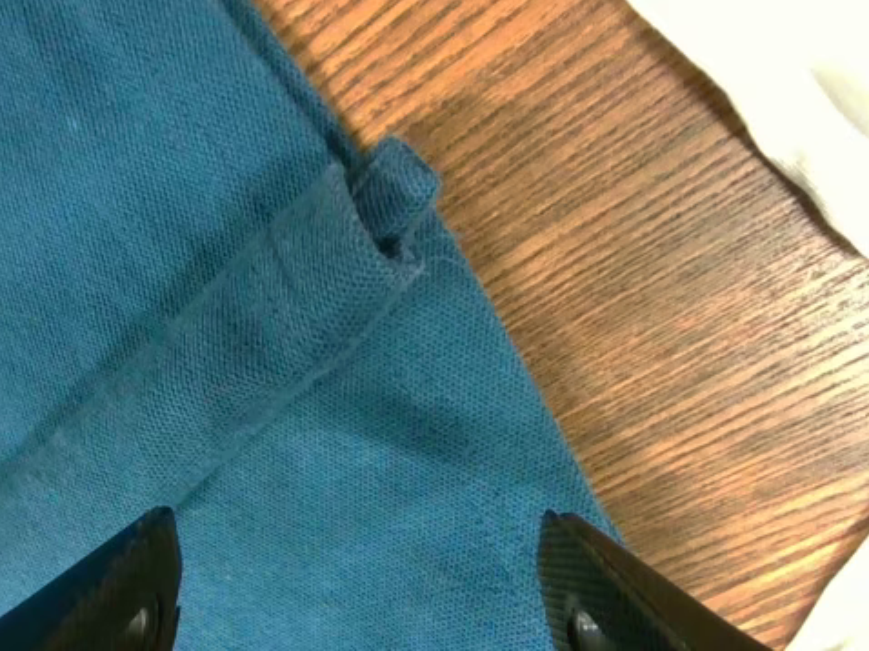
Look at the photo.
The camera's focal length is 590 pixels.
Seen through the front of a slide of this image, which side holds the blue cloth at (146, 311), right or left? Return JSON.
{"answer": "left"}
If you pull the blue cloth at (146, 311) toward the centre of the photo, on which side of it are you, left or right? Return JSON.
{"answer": "right"}
